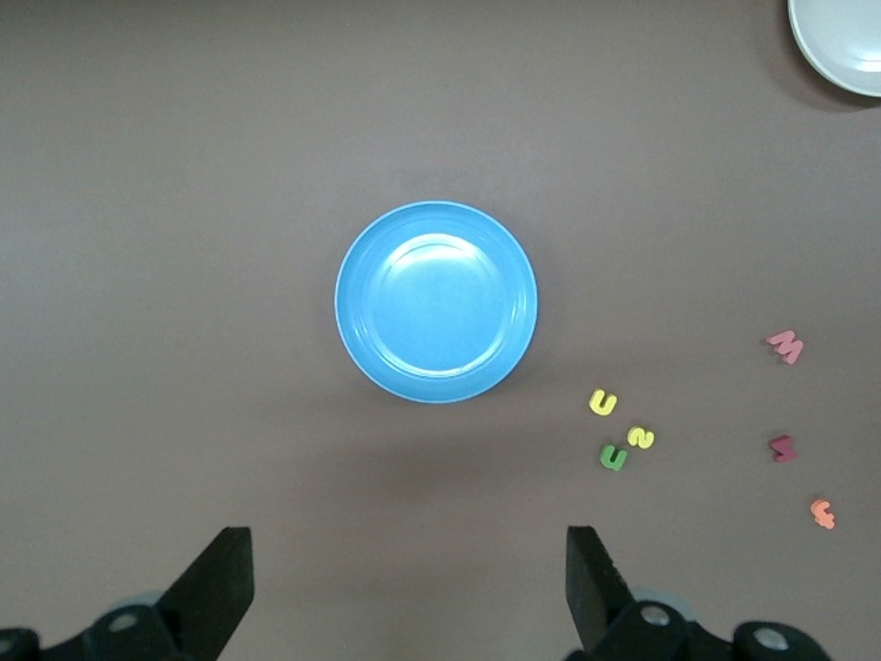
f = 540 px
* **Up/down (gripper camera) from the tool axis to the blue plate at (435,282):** up
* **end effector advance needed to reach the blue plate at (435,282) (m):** 0.382
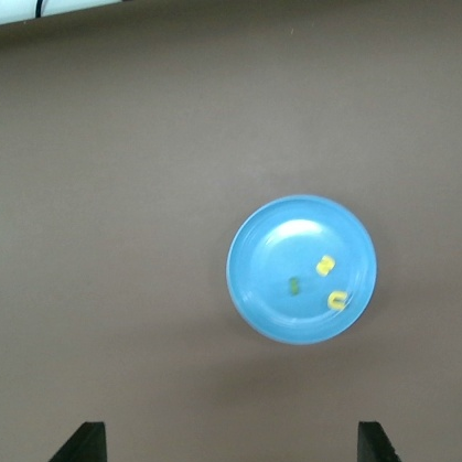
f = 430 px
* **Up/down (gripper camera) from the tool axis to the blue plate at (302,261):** up
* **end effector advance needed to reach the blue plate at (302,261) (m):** 0.429
